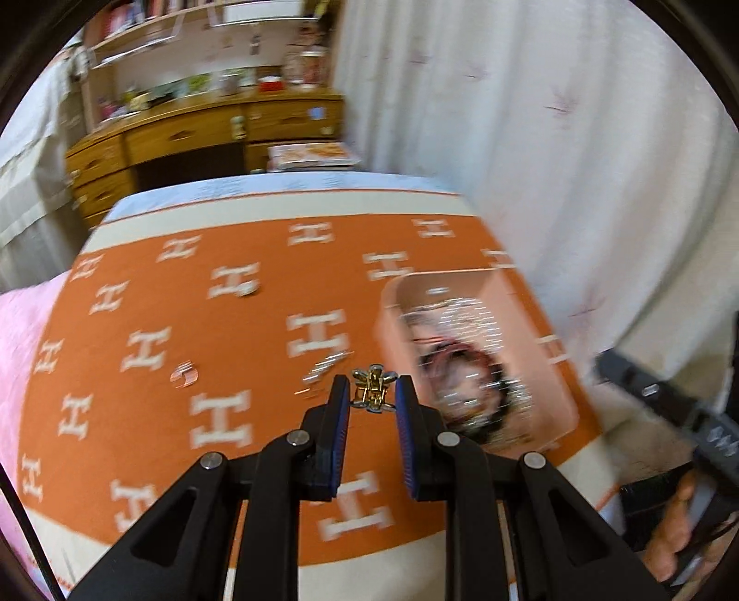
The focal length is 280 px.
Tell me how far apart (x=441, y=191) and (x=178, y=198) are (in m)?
0.468

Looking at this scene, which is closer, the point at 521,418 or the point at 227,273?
the point at 521,418

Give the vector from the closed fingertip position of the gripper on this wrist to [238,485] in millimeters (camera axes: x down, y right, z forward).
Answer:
(15, -37, -66)

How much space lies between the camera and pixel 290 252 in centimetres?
31.3

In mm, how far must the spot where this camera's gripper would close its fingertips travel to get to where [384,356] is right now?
118

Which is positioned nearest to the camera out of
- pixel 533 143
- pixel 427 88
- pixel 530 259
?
pixel 533 143

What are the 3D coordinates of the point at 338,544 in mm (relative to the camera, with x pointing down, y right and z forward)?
(158, -20, 146)

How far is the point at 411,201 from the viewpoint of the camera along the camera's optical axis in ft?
1.407

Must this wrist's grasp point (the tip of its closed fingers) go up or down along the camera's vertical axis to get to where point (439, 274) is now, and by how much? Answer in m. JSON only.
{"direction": "up", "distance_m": 0.071}

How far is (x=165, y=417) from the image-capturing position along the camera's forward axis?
177 mm

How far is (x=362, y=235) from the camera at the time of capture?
35.2 cm

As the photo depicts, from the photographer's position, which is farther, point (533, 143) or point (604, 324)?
point (533, 143)

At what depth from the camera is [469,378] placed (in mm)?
235

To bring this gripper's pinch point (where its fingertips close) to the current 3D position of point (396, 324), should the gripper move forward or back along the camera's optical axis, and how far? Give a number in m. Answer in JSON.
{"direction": "forward", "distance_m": 0.081}

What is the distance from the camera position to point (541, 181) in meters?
0.288

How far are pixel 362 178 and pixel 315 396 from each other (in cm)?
39.5

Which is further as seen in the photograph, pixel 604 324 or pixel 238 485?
pixel 604 324

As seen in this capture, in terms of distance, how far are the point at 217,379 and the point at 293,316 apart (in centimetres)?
9.2

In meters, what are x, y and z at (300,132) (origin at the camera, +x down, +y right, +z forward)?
(-0.655, -0.244, 0.856)

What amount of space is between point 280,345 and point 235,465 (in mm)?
173

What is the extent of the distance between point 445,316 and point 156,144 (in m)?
1.121

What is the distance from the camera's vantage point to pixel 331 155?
75.8 cm

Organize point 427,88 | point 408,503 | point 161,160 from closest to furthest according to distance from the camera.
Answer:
1. point 408,503
2. point 427,88
3. point 161,160

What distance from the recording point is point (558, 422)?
0.631 ft

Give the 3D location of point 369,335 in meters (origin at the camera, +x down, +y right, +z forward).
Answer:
(0.020, 0.001, 0.260)

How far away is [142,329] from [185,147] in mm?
915

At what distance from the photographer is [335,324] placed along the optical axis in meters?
0.262
